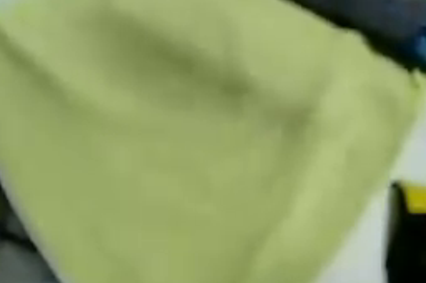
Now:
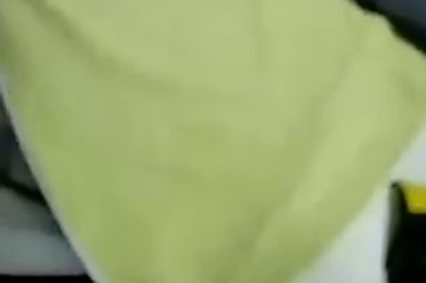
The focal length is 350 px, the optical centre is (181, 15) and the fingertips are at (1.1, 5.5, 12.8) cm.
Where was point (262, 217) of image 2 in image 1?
[250, 247]
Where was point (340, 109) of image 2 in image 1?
[320, 132]
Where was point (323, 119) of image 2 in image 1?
[304, 143]
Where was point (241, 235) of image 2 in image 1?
[232, 266]
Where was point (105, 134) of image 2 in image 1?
[86, 176]
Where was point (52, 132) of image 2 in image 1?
[35, 177]
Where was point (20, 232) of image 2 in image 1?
out of view
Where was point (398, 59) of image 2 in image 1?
[376, 74]
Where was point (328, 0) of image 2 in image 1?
[299, 20]
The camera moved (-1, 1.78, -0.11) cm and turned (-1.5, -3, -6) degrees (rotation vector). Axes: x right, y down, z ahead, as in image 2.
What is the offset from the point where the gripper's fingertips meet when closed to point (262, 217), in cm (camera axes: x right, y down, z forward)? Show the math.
Same point in image 1: (250, 247)
Lens distortion: too large to triangulate
Depth ≈ 15.0 cm
Right of the camera ≈ 4.0 cm
Down from the camera ≈ 10.0 cm
From the fingertips = (right, down, depth) − fingertips = (4.0, 10.0, 15.0) − (1.1, 5.5, 12.8) = (2.9, 4.5, 2.2) cm
Would the fingertips close on that exact spot? no
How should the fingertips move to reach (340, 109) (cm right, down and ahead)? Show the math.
Same point in image 1: (320, 132)
Lens distortion: too large to triangulate
Depth ≈ 18.9 cm
Right of the camera ≈ 9.5 cm
Down from the camera ≈ 5.6 cm
From the fingertips = (right, down, depth) − fingertips = (9.5, 5.6, 18.9) − (1.1, 5.5, 12.8) = (8.4, 0.1, 6.1) cm
Would the fingertips close on that exact spot? no
